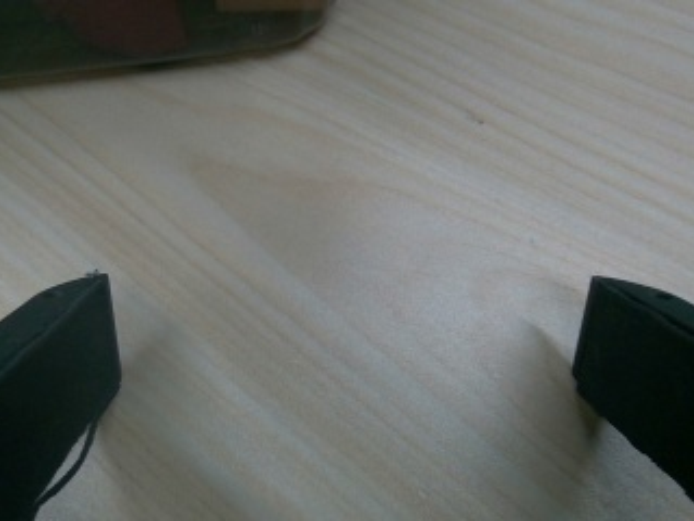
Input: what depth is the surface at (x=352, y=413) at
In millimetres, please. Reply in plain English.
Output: Looking through the camera, the surface at (x=352, y=413) is about 94 mm away.
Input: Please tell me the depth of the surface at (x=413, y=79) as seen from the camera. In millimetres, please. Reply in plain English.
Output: Seen from the camera, the surface at (x=413, y=79) lies at a depth of 138 mm.
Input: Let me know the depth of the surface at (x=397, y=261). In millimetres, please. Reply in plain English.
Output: From the viewpoint of this photo, the surface at (x=397, y=261) is 110 mm away.
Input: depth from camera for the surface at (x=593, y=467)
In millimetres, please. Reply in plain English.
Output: Relative to the camera, the surface at (x=593, y=467) sits at a depth of 93 mm.
